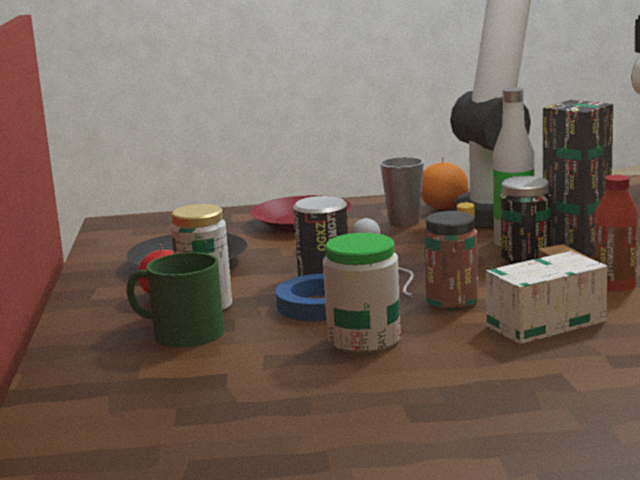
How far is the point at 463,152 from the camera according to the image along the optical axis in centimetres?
421.1

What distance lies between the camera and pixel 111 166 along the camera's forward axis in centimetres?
374.7

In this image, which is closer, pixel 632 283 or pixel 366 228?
pixel 632 283

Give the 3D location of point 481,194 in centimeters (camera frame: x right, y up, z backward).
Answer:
(25.5, 7.2, -175.8)

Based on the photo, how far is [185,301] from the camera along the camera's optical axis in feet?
4.396

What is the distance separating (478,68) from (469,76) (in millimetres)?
2455

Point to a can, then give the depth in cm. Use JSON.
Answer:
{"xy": [317, 230], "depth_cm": 151.4}

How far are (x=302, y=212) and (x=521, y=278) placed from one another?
1.121ft

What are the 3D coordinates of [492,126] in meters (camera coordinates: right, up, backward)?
(0.263, 0.173, -1.698)

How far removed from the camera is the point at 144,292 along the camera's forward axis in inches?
61.31

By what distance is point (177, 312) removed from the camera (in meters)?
1.344

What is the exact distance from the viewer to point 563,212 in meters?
1.584

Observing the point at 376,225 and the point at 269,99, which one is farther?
the point at 269,99

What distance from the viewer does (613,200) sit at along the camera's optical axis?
1.427 m

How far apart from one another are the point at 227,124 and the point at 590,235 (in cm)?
241.2

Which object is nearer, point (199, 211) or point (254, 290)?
point (199, 211)

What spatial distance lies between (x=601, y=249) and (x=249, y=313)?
465mm

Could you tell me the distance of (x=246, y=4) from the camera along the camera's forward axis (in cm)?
376.7
